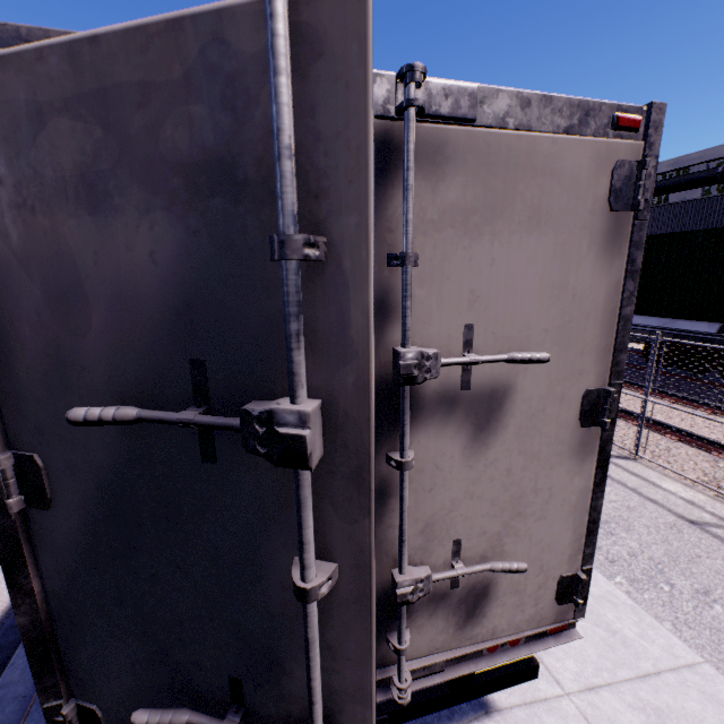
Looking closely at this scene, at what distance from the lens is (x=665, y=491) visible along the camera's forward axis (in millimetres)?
5367

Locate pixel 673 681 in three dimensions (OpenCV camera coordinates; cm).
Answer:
(236, 242, 274)

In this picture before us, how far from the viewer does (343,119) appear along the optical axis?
75cm

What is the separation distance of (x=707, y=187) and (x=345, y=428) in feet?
112

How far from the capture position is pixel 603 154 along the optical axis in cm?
156

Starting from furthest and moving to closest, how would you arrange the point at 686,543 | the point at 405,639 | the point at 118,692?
the point at 686,543 → the point at 405,639 → the point at 118,692

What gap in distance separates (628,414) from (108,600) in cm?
895

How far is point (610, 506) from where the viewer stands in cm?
523

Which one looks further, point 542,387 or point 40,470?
point 542,387

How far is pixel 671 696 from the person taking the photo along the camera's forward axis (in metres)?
2.64

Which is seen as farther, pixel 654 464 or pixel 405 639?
pixel 654 464

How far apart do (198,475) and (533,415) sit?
1504 millimetres

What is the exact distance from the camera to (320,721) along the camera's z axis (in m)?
1.07

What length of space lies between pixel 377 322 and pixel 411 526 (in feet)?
3.32

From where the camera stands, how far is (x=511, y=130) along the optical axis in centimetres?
145

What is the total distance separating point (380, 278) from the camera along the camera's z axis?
1.46m

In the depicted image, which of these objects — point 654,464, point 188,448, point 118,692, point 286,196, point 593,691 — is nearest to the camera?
point 286,196

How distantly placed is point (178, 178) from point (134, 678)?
1747 millimetres

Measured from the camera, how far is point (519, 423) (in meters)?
1.77

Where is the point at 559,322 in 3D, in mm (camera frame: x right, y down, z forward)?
(923, -183, 1693)

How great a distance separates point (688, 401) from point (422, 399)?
9.83m

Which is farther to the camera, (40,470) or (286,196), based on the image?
(40,470)

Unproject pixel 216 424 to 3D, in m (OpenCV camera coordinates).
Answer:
(-0.37, 0.16, 0.91)
